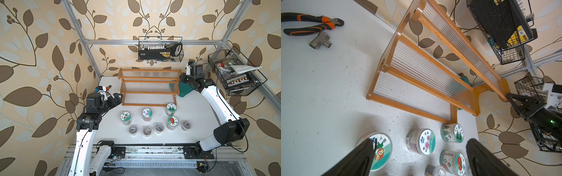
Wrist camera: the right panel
The sideways and vertical offset from the gripper's axis to the metal tee fitting at [320, 41] is 31cm left and 7cm up.
Only counting the approach direction, the metal tee fitting at [320, 41] is forward of the fingertip plane by 27cm.
